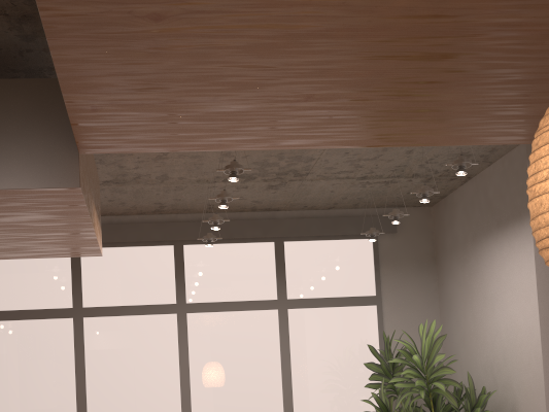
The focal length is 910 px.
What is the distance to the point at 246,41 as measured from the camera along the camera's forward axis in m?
3.43

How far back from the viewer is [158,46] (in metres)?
3.42

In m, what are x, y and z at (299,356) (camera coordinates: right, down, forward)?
(0.25, 1.51, 9.04)

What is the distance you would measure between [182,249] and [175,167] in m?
1.84

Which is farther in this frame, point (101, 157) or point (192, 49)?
point (101, 157)

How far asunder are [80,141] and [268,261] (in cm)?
488

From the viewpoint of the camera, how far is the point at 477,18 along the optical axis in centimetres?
336

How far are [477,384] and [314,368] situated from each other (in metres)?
1.65

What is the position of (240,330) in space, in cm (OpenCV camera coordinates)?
(-34, 124, 903)

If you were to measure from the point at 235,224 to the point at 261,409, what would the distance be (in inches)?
74.0

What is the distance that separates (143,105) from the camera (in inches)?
159

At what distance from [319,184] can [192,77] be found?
15.3 feet

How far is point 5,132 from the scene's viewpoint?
468 centimetres

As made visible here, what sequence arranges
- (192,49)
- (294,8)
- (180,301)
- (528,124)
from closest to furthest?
1. (294,8)
2. (192,49)
3. (528,124)
4. (180,301)

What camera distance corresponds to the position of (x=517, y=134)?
4.85 metres

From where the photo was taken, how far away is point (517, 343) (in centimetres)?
739

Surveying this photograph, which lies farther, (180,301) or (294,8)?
(180,301)

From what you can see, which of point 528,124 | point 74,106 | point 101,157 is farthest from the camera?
point 101,157

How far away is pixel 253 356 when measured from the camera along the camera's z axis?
8.98m

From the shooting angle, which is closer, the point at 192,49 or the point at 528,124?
the point at 192,49

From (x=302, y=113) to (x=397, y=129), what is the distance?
59 centimetres

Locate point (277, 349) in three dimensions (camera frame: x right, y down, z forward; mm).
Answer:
(32, 1436, 9035)

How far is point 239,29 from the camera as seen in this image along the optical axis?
3.31 meters
